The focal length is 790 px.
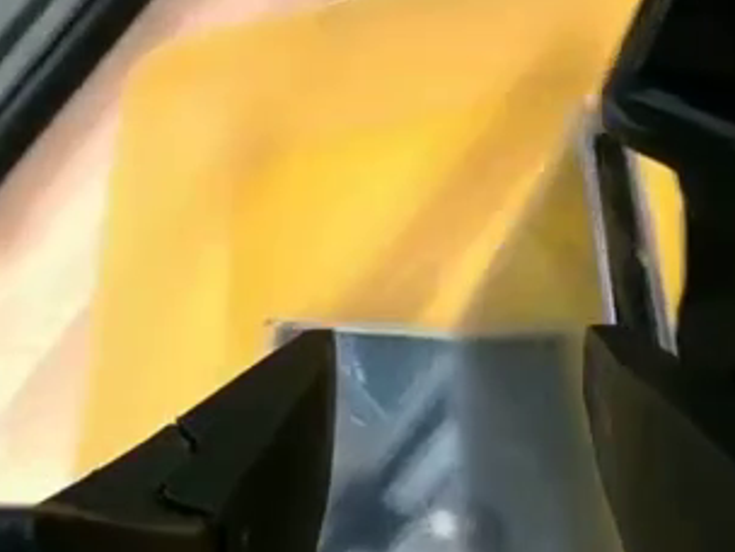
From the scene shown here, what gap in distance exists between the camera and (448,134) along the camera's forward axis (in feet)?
0.954

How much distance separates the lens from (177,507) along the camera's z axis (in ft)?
0.203

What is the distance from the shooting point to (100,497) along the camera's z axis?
0.207 feet

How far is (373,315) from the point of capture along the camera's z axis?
27.9 cm

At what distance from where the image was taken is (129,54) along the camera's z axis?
0.365 meters

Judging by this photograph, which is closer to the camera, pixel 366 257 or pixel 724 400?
pixel 724 400

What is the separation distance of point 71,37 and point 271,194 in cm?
14.6

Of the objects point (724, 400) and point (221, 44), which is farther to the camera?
point (221, 44)

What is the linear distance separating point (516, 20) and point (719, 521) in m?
0.248

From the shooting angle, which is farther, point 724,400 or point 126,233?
point 126,233

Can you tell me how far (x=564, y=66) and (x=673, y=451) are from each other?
225mm

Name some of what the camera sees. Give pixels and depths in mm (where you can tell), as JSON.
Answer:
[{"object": "yellow tray", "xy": [339, 148], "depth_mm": 307}, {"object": "case", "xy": [460, 439]}]

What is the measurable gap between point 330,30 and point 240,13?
0.218 feet

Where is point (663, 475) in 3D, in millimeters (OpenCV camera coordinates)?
(31, 21, 82)

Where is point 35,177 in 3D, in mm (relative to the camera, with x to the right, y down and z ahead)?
(-153, -46, 365)

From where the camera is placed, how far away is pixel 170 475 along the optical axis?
67 millimetres

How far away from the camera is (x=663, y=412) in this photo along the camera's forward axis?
0.264 feet

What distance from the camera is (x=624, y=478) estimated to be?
9.2cm
